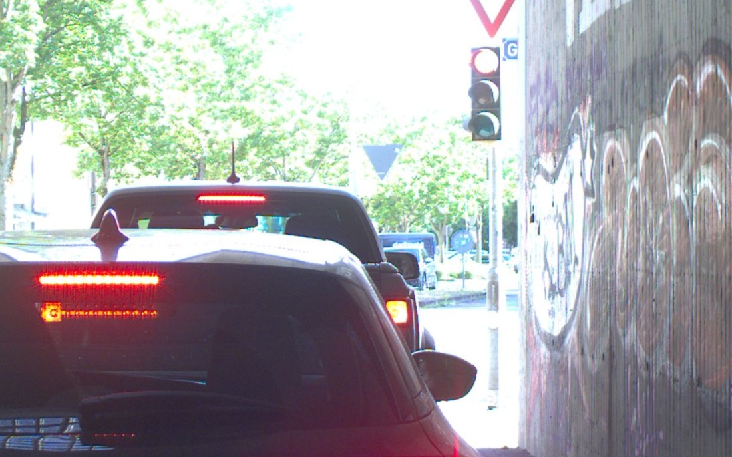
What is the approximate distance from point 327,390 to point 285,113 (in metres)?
74.3

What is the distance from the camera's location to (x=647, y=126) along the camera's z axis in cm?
1141

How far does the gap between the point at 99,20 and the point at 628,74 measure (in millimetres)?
45324

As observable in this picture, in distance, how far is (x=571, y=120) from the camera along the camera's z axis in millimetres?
14330

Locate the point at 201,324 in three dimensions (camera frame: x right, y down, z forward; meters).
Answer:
(-0.34, 0.20, 4.72)

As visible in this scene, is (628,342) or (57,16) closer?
(628,342)

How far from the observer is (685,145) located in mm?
10406

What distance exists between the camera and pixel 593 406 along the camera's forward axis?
520 inches

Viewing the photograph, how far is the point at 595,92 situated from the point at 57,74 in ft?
153

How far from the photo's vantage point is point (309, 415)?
4.62 m

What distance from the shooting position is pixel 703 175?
32.7ft

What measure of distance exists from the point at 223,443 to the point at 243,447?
8 centimetres

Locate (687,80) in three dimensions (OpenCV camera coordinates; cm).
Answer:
(145, -66, 1033)

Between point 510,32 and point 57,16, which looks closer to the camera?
point 510,32

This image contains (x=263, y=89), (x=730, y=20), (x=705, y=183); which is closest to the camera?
(x=730, y=20)

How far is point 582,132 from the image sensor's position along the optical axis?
45.3 feet

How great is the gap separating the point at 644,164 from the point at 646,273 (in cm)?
54

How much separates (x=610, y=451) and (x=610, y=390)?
1.11 feet

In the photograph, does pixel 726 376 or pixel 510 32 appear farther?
pixel 510 32

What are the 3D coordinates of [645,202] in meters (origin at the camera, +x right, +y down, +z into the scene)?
(1.40, -0.13, 11.42)

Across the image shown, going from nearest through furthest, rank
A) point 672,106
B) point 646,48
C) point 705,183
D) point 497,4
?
point 705,183, point 672,106, point 646,48, point 497,4

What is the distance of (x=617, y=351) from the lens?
486 inches

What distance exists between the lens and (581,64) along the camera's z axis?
13.8 metres
